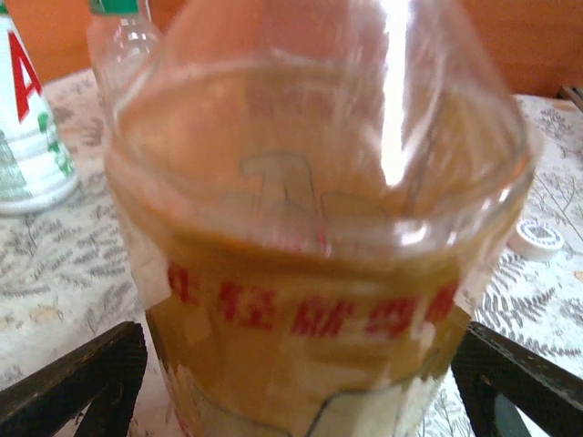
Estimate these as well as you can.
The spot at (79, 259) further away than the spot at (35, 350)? yes
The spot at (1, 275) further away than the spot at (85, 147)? no
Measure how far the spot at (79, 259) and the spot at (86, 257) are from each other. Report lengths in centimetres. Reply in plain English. The distance from the spot at (79, 259) to the spot at (86, 257) is 0.4 centimetres.
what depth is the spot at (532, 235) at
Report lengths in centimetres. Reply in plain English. The range from the camera to the spot at (532, 235) is 23.3 centimetres.
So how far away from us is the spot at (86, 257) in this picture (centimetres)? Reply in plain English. Looking through the camera, the spot at (86, 257) is about 22.4 centimetres away.
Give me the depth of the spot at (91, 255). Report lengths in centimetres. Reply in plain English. In this image, the depth of the spot at (91, 255) is roughly 22.5 centimetres.
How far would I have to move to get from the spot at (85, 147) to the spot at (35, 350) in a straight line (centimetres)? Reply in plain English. The segment joining the spot at (85, 147) and the spot at (35, 350) has a length of 23.1 centimetres.
